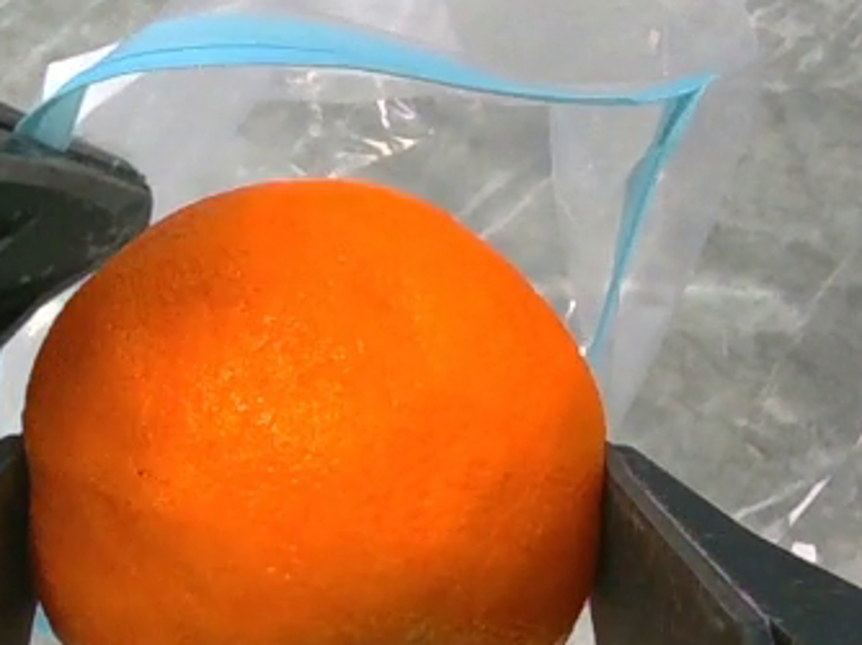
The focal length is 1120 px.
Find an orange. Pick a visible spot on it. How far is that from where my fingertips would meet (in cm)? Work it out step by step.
Where the fingertips would meet: at (325, 468), depth ≈ 14.9 cm
Orange: at (313, 421), depth ≈ 11.4 cm
Forward = object depth - fingertip depth = 11.4 - 14.9 = -3.5 cm
Right of the fingertips ≈ 0.0 cm
Down from the fingertips ≈ -0.9 cm
Straight-line distance = √(forward² + right² + down²) = √((-3.5)² + 0.0² + (-0.9)²) = 3.6 cm
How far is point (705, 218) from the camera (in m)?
0.362
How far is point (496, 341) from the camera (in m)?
0.123
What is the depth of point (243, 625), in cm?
11.3
